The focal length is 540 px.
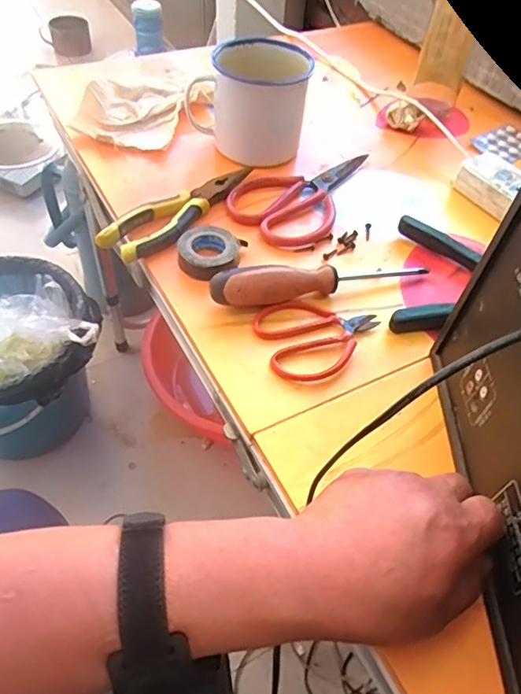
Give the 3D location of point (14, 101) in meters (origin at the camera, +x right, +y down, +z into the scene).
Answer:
(-0.679, -0.677, 1.482)

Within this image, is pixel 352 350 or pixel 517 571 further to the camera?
pixel 352 350

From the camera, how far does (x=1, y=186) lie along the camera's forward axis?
1338 mm

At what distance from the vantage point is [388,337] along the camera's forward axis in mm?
453

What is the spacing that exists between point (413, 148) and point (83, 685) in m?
0.618

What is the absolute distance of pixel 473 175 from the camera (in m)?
0.569

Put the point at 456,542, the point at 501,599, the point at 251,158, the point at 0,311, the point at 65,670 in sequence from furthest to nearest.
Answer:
the point at 0,311 → the point at 251,158 → the point at 501,599 → the point at 456,542 → the point at 65,670

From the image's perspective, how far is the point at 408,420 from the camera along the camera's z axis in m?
0.400

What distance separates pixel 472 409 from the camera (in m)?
0.367

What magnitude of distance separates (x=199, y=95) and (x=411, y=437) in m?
0.480

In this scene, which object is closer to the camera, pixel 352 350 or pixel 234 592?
pixel 234 592

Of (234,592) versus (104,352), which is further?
(104,352)

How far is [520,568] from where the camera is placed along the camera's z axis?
297 millimetres

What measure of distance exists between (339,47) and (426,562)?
0.749 metres

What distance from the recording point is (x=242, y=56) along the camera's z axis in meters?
0.553

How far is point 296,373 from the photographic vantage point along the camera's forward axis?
0.418 m

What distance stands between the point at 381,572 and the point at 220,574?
0.259ft

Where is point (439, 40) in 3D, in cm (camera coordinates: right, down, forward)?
(21.0, -36.0, 63.0)

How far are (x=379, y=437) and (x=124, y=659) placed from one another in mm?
223

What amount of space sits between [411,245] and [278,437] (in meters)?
0.260

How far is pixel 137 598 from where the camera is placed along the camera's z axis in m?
0.240

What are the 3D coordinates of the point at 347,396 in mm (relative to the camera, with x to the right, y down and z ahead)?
(67, 38, 412)

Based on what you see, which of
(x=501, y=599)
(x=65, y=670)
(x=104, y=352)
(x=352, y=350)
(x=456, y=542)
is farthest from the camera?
(x=104, y=352)
